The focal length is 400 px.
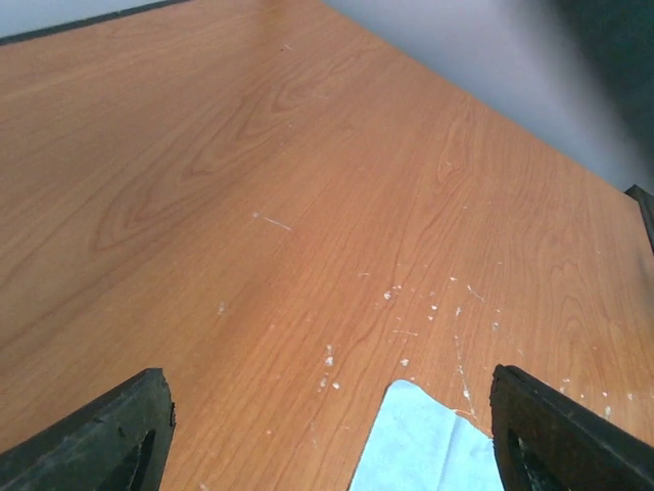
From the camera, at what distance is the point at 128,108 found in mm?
342

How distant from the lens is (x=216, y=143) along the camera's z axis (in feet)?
1.172

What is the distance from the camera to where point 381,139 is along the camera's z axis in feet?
1.535

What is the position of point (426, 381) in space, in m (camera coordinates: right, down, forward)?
(0.074, 0.097, 0.287)

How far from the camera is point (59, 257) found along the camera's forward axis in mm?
242

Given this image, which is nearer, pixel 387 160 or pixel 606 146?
pixel 387 160

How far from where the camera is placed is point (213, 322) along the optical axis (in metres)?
0.254

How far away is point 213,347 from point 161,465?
0.513ft

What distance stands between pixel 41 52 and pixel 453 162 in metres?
0.441

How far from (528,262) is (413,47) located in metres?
0.459

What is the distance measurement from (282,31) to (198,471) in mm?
535

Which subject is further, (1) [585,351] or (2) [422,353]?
(1) [585,351]

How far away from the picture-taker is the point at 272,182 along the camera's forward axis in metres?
0.354

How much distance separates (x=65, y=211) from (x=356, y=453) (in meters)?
0.241

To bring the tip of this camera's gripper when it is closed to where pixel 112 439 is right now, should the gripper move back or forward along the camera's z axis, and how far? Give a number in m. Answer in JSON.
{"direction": "back", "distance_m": 0.023}

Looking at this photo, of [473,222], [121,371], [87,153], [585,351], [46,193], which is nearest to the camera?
[121,371]

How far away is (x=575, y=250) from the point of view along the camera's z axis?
1.582 feet

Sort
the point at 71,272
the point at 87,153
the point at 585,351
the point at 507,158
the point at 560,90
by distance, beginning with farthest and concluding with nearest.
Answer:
the point at 560,90 > the point at 507,158 > the point at 585,351 > the point at 87,153 > the point at 71,272

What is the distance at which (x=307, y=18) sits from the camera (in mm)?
603

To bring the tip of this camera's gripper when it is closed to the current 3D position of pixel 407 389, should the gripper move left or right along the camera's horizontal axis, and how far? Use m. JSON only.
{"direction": "right", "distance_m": 0.057}

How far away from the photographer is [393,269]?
1.127ft

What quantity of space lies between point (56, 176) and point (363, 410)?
262 mm

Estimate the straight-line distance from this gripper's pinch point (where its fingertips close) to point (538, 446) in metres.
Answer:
0.044

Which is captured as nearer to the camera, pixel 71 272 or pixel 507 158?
pixel 71 272

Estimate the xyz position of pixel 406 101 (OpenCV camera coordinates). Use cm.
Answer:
(11.5, -20.1, 55.5)

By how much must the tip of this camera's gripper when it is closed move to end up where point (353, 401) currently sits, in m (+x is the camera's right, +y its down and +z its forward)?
(0.018, 0.064, 0.161)

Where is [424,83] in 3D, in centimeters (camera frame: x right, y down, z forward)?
(15.8, -25.5, 62.1)
